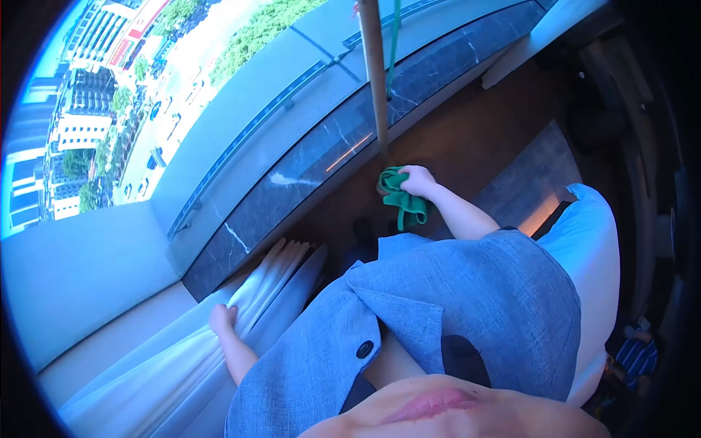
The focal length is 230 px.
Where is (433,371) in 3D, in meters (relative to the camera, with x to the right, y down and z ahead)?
(0.069, 0.118, 0.139)

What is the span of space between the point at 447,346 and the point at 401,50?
741 mm

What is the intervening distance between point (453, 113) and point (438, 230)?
42.57 inches

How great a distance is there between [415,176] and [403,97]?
260mm

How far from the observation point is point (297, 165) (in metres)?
0.638

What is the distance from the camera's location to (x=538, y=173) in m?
0.984

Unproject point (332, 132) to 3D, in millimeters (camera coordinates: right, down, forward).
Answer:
(-37, -259, 614)

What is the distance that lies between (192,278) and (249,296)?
394mm

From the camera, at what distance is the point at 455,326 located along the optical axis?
0.176 meters

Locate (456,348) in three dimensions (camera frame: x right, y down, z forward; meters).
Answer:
(0.083, 0.094, 0.133)

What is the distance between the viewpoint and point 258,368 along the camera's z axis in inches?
8.61

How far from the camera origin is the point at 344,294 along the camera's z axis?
265mm

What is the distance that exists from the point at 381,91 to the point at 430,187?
232 millimetres

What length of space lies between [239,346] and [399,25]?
105.6 cm

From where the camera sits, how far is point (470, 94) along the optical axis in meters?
1.065

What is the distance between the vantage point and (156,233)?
842 mm

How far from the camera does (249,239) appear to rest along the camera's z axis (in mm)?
707

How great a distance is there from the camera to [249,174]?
0.674 meters
